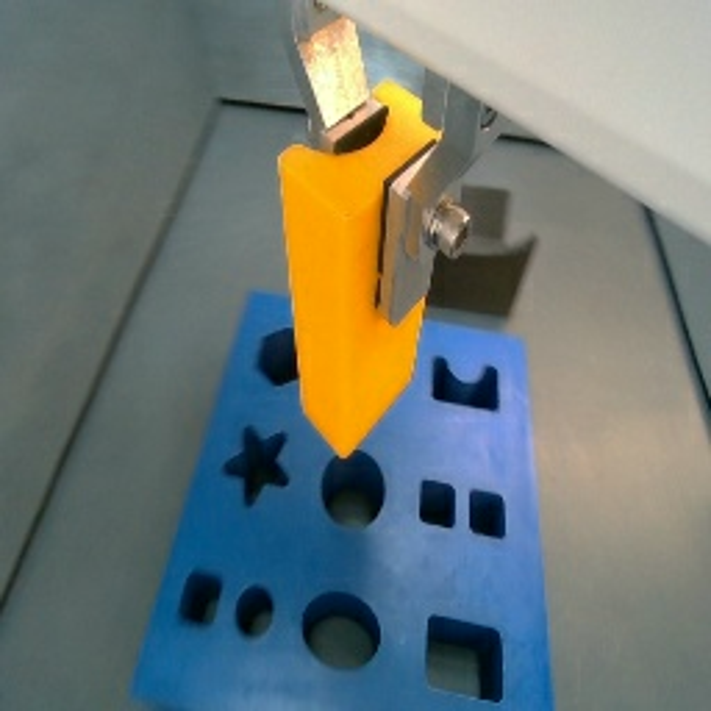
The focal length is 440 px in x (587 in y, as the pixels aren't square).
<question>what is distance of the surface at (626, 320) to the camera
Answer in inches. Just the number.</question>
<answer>16.7</answer>
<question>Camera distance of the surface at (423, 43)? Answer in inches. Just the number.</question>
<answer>3.0</answer>
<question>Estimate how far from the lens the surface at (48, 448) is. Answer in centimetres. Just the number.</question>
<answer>33.9</answer>
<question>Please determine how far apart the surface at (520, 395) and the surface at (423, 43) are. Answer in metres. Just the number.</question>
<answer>0.282</answer>
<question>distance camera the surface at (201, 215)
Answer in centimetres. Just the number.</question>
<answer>48.4</answer>
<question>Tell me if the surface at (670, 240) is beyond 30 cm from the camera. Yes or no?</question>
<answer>Yes.</answer>
